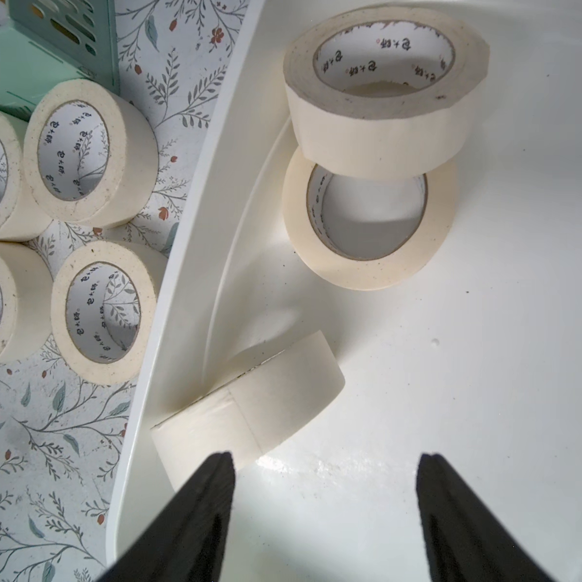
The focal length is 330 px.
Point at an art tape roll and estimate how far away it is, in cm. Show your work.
Location: (91, 148)
Edges: (25, 136), (157, 173)
Size in the image = √((157 - 25)² + (173 - 136)²) = 137 px
Physical size ≈ 12.4 cm
Depth = focal length × physical size / size in the image = 330 × 12.4 / 137 = 29.9 cm
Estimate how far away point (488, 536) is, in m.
0.06
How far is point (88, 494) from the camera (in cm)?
32.9
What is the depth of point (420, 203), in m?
0.25
